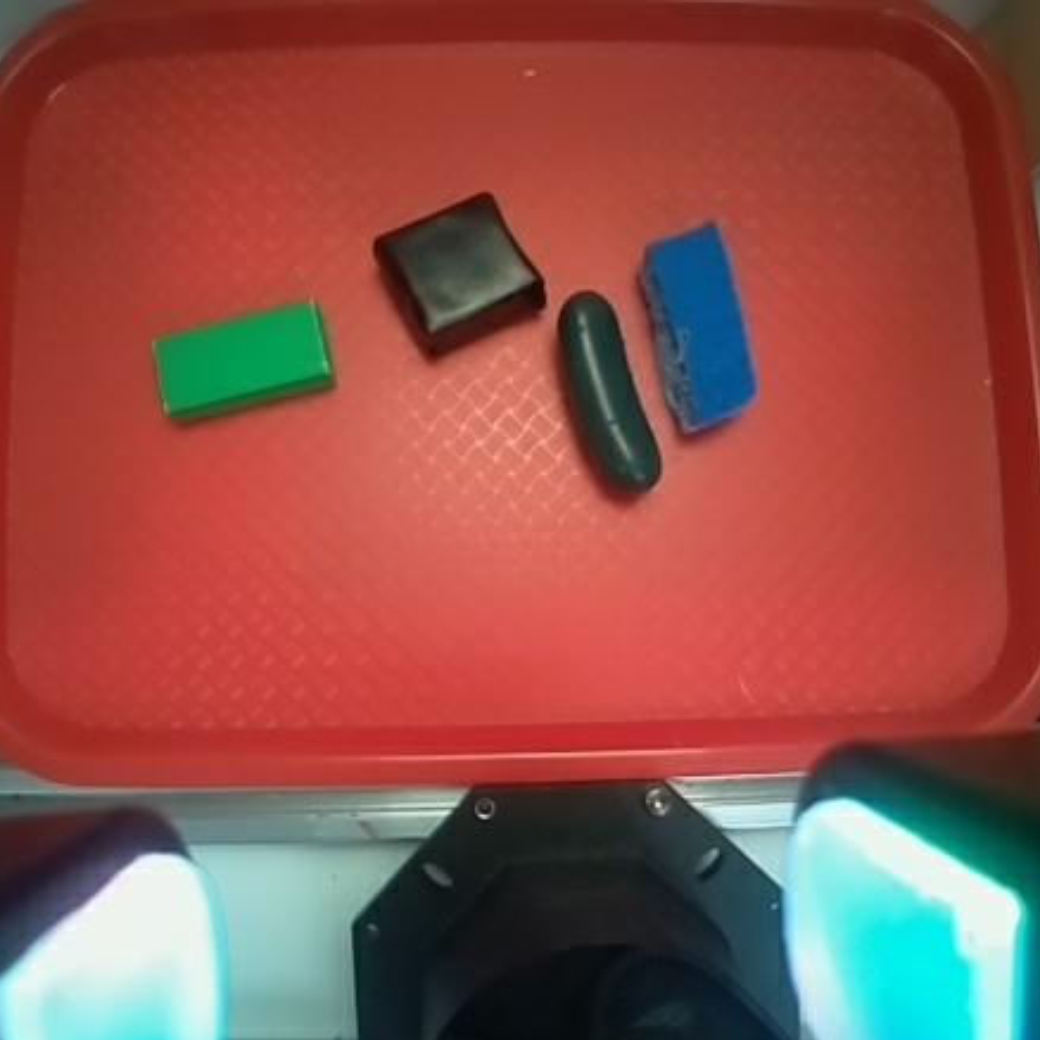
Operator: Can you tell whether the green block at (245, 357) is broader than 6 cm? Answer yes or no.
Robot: no
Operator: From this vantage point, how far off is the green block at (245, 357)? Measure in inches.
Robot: ~11.0 in
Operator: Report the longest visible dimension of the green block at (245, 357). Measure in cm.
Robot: ~6.2 cm
